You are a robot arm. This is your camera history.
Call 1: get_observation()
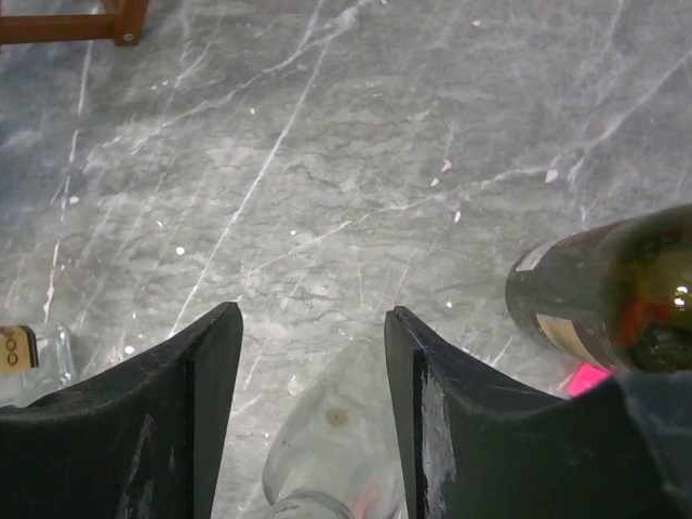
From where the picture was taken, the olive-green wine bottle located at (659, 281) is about 162 mm away.
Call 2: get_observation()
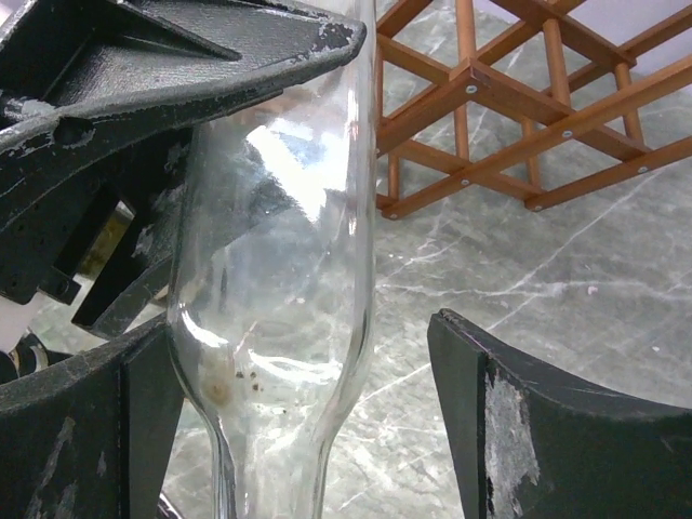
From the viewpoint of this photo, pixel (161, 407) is 117 mm away.
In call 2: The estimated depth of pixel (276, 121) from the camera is 134 mm.
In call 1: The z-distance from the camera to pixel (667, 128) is 348 mm.
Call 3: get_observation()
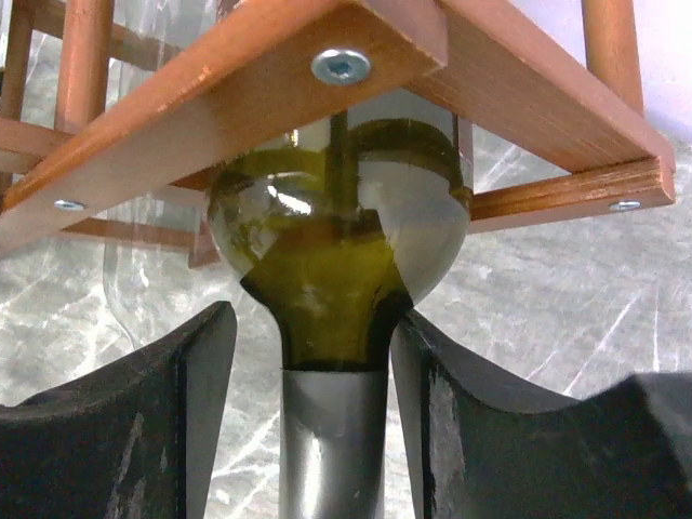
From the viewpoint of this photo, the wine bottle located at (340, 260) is 108 mm away.
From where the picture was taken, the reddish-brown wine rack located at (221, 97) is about 69 mm away.
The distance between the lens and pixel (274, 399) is 270 mm.
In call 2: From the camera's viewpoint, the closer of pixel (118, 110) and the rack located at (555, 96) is pixel (118, 110).
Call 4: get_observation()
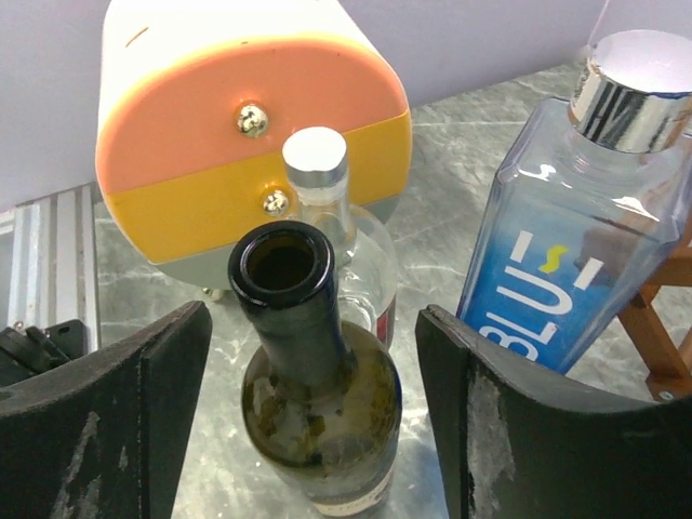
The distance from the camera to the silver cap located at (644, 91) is 130 mm.
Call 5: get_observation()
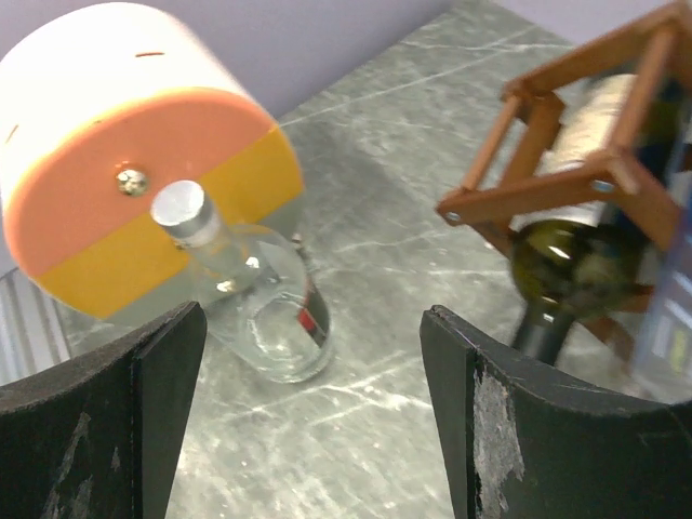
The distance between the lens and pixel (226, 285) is 337 mm.
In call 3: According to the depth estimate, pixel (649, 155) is 116 mm from the camera.
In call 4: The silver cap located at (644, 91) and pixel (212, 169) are 255 mm apart.
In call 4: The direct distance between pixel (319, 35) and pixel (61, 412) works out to 265 mm.
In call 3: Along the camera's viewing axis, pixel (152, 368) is 89 mm out.
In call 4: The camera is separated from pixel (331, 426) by 190 mm.
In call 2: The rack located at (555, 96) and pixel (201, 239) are 354 mm apart.
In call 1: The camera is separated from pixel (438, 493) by 77 mm.
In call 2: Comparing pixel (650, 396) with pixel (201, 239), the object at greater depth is pixel (650, 396).
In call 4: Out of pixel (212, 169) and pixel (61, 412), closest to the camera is pixel (61, 412).
